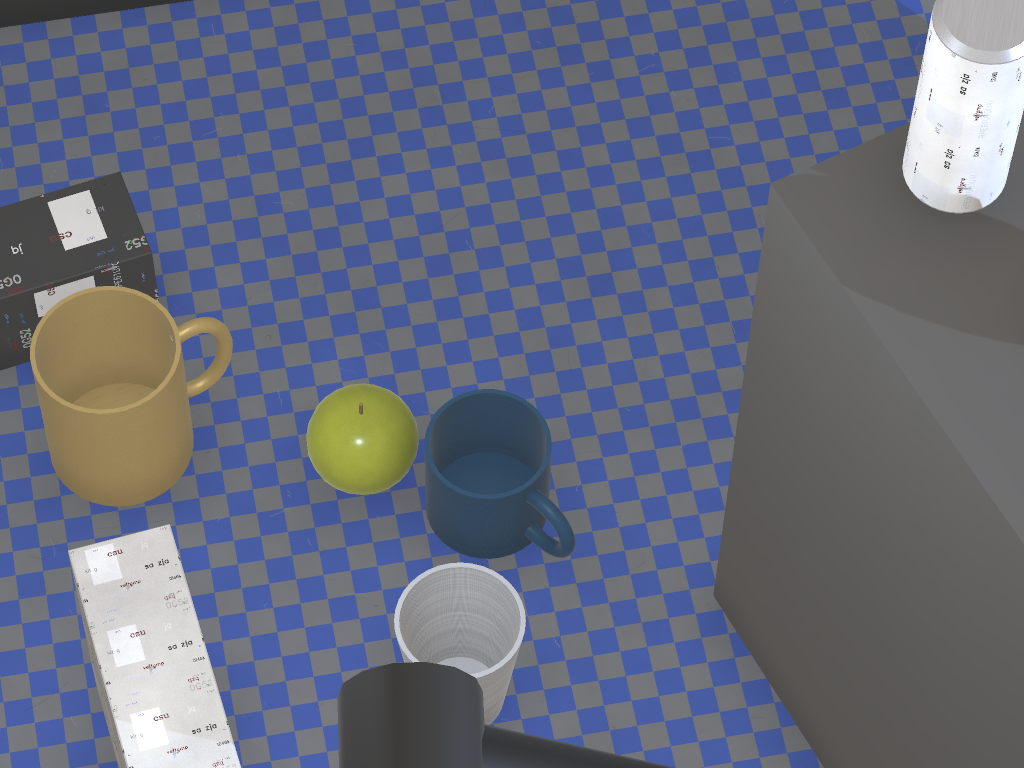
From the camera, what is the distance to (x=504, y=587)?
1.981m

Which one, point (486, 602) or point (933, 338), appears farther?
point (486, 602)

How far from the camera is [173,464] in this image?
6.909 ft

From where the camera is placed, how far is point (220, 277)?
2.206 meters

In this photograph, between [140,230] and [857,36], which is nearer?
[140,230]

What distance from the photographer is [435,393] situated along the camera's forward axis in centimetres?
216.2

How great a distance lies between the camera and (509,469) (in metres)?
2.129

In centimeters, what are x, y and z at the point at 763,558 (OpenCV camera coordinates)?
(14.8, 10.2, 196.7)

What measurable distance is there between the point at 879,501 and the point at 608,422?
0.424 m

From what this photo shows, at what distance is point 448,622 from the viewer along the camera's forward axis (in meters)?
2.028

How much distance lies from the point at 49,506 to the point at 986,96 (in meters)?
0.759

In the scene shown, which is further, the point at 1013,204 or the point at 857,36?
the point at 857,36

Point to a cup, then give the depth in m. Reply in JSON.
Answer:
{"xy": [464, 626], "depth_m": 2.033}

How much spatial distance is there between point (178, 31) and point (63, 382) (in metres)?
0.312

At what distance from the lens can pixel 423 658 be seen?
6.688 ft

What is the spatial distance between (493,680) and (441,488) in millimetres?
142

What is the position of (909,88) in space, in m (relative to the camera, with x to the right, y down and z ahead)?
(0.272, -0.202, 2.293)

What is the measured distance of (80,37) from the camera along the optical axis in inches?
90.82
